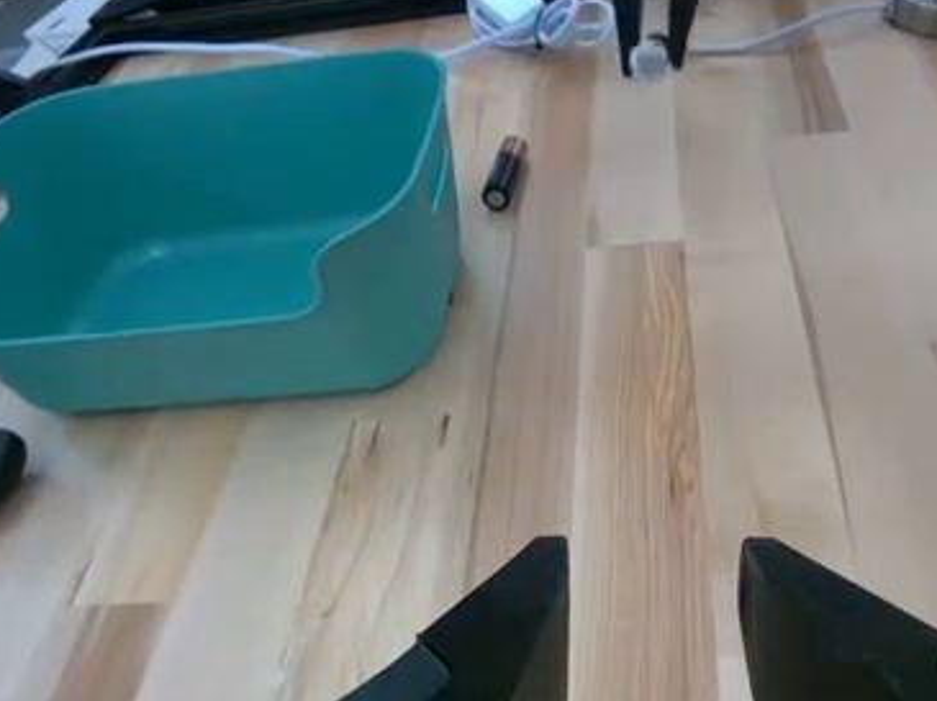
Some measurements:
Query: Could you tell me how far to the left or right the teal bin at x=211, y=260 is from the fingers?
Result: 7.5 inches to the left
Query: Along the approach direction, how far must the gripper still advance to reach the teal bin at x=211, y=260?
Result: 12.2 inches
